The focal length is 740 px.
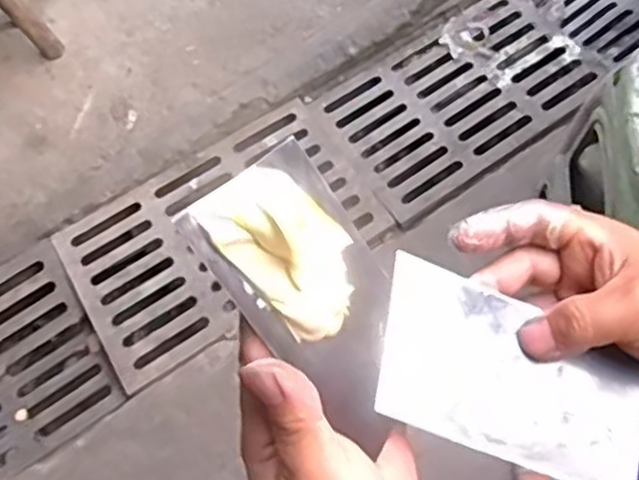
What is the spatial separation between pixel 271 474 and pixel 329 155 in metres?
1.372

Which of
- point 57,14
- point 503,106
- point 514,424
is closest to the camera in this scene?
point 514,424

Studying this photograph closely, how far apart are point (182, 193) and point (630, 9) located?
1.211m

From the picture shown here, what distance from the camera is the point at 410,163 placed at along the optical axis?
1640 millimetres

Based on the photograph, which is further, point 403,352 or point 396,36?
point 396,36

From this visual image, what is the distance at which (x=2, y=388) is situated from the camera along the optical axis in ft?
5.460

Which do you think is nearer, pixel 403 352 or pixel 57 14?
pixel 403 352

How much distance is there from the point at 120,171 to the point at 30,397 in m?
0.504

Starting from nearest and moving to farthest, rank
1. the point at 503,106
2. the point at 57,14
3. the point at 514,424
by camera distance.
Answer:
the point at 514,424 < the point at 503,106 < the point at 57,14

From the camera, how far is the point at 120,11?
1.886 meters

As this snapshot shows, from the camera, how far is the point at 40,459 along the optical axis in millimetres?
1488

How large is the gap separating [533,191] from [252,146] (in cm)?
64.7

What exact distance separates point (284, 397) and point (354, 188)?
1.343 meters

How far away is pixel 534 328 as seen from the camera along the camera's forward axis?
1.146 feet

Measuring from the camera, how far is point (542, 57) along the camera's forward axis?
1704mm

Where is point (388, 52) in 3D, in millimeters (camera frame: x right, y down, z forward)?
(173, -463, 1785)

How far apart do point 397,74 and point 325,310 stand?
1538mm

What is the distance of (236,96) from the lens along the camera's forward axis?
1.740 metres

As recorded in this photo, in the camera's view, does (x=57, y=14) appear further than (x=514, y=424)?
Yes

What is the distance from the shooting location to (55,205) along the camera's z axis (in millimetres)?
1697

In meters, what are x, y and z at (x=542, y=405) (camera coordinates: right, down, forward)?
(0.106, 0.078, 0.347)

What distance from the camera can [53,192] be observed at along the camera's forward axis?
1.701 meters

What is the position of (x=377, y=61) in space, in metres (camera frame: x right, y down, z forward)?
(0.145, -0.437, 1.776)
